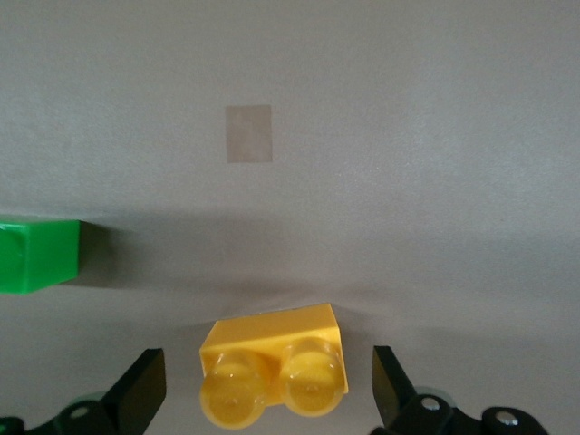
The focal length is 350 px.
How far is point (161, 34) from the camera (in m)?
0.177
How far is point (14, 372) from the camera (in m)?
0.183
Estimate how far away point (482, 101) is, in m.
0.182
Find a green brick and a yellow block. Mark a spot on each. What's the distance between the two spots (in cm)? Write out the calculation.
Green brick: at (39, 248), depth ≈ 15.4 cm
Yellow block: at (281, 357), depth ≈ 15.2 cm
Difference in the image plane ≈ 11.7 cm
Depth difference = 15.4 - 15.2 = 0.2 cm
Total distance = √(difference in the image plane² + depth difference²) = √(11.7² + 0.2²) = 11.7 cm
